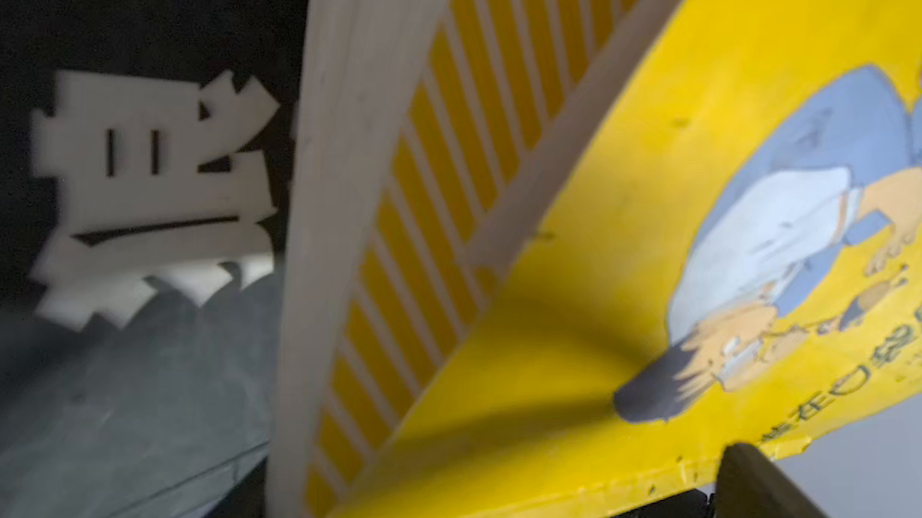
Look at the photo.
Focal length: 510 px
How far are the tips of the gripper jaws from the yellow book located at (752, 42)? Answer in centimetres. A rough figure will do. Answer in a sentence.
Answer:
Measured at the fingertips, my distance to the yellow book located at (752, 42) is 8 cm.
